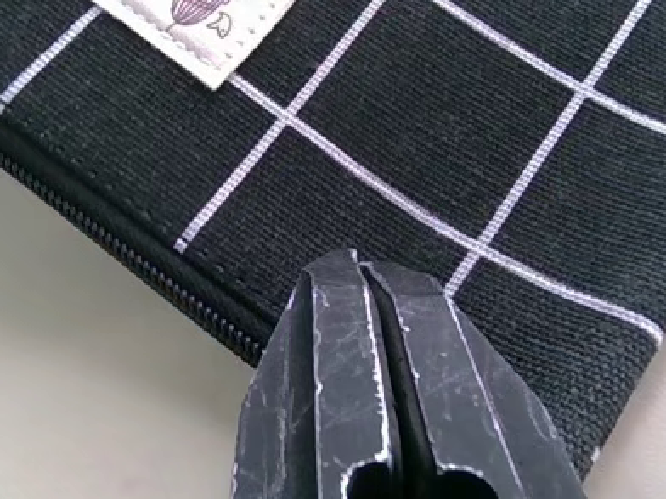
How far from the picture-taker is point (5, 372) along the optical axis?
0.391ft

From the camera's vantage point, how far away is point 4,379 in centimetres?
11.9

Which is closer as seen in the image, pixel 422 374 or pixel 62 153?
pixel 422 374

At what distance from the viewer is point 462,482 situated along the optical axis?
0.06 metres

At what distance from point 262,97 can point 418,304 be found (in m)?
0.06

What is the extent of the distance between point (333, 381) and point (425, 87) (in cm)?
7.0

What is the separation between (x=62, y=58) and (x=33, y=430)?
0.217 ft

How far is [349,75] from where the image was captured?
11.9cm

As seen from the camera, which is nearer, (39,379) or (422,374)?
(422,374)

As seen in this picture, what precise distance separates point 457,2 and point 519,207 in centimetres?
4.4

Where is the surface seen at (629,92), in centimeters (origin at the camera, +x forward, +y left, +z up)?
(12.0, -5.3, 2.8)

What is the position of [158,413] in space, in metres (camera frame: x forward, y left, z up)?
(0.112, 0.029, -0.027)

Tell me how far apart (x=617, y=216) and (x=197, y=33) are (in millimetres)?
80

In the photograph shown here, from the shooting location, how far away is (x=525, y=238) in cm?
10.8

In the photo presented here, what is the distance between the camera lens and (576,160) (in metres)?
0.11

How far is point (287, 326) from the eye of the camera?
0.242ft

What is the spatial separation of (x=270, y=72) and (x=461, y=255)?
0.05m

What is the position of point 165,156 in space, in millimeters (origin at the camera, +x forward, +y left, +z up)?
(112, 28, 16)

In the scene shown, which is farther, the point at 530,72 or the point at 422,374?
the point at 530,72

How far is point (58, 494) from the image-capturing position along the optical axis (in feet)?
0.36

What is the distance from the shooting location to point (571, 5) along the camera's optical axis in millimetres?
126
